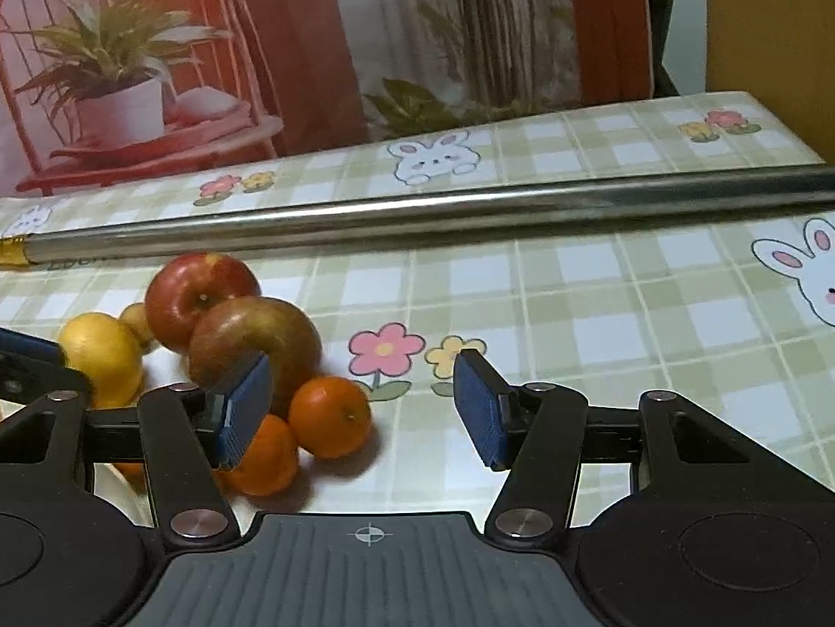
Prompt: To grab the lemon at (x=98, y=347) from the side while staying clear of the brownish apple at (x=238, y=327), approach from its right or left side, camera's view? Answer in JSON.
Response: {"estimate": "left"}

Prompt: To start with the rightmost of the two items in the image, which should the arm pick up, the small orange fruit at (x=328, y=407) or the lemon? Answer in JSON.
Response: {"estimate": "the small orange fruit"}

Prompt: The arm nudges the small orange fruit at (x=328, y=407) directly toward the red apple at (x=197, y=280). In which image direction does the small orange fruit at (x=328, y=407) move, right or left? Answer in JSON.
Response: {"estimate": "left"}

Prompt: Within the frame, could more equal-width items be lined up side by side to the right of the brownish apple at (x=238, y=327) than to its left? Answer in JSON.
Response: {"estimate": "yes"}

